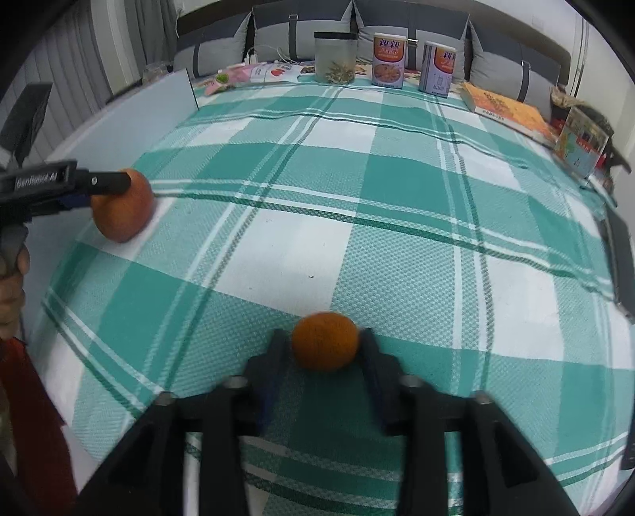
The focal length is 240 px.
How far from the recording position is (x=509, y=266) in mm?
145

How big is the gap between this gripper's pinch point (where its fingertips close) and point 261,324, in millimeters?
36

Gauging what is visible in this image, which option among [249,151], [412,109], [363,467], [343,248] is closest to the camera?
[363,467]

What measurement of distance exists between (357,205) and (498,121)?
1.310 ft

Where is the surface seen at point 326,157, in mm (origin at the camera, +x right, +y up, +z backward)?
(5, 112, -218)

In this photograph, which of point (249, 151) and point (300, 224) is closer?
point (300, 224)

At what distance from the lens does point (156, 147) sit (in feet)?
0.939

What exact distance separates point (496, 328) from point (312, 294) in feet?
0.392

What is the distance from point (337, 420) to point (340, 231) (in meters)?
0.119

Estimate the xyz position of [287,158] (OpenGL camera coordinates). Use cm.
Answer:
(-3.3, 11.1, -21.9)

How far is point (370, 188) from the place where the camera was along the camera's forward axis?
19.0 cm

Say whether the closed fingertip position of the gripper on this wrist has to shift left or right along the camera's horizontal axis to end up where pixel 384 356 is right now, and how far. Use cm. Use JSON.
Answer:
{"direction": "right", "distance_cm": 2.4}

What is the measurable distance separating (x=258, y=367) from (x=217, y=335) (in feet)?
0.191

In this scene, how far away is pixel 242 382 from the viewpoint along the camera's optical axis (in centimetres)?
7.3

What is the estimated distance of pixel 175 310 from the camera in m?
0.139

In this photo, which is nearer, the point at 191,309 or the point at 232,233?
the point at 191,309

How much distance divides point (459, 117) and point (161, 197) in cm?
44.2

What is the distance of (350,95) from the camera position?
1.076 feet

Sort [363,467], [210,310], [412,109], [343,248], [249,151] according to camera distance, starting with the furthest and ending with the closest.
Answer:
[412,109], [249,151], [343,248], [210,310], [363,467]

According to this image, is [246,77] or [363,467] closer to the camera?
[363,467]

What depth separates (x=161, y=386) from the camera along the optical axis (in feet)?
0.368

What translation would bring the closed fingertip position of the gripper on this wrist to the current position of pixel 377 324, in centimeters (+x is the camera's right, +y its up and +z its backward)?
(3.0, 0.8, -0.1)

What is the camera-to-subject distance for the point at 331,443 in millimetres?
99

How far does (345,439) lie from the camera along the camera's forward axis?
9.9 cm

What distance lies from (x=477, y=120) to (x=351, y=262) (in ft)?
1.279

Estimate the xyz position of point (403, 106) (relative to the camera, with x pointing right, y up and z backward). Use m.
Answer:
(0.128, 0.258, -0.300)

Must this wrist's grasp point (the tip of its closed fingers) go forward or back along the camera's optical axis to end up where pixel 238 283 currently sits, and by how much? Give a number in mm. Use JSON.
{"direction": "forward", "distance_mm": 19}
